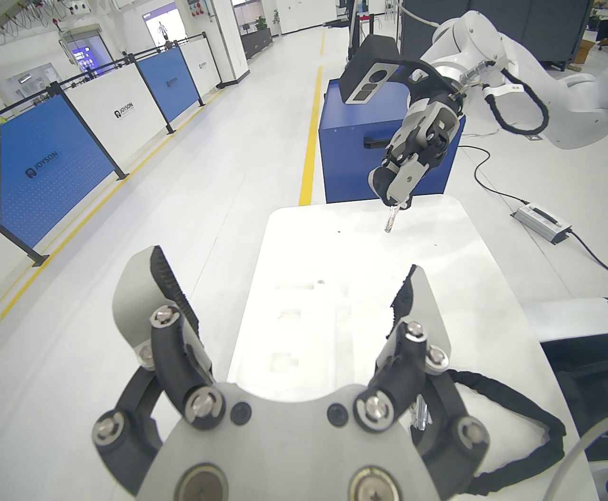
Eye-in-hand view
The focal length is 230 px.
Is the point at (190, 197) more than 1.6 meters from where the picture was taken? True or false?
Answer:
True
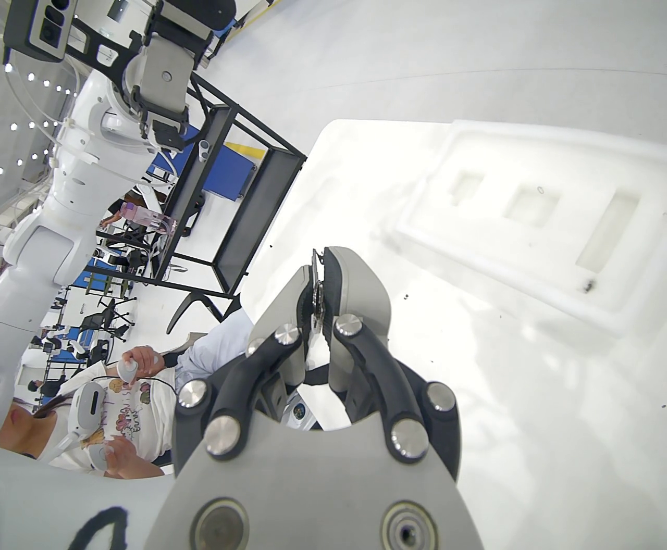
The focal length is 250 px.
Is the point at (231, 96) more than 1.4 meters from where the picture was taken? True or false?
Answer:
True
